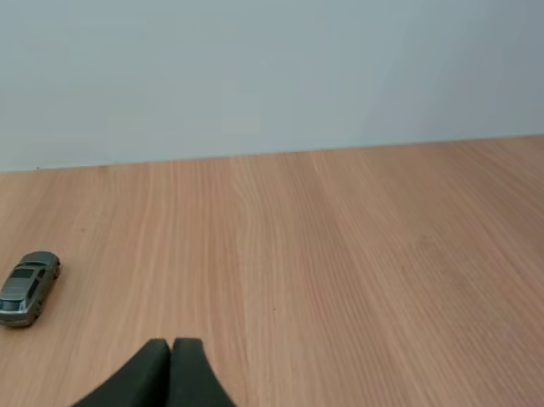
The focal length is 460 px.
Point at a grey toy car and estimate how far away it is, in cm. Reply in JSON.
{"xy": [25, 290], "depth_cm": 30.0}
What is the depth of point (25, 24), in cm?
40.1
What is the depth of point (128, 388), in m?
0.084
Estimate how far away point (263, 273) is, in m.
0.332
